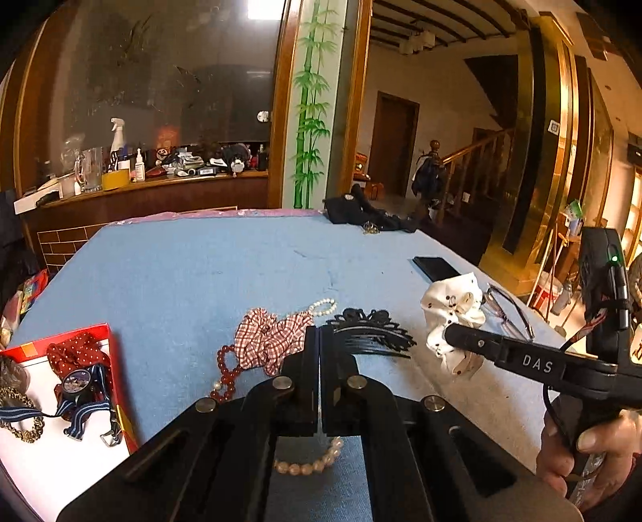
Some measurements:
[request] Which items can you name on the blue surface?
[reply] Scrunchies, beads, a black hair comb, glasses, a phone
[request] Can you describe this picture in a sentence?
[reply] A black gripper reaches over a blue-covered table scattered with accessories, in a room with a wooden staircase and a cluttered shelf behind.
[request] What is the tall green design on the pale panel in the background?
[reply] A bamboo plant
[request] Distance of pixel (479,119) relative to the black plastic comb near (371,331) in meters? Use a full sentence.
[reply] Between the black plastic comb near (371,331) and pixel (479,119), the distance is 5.76 meters.
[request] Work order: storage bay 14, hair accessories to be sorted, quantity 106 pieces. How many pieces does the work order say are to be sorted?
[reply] The work order says 106 pieces are to be sorted.
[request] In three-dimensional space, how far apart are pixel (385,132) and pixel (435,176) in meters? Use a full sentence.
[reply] A string stretched from pixel (385,132) to pixel (435,176) would measure 2.28 meters.
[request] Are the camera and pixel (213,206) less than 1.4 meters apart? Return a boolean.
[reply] True
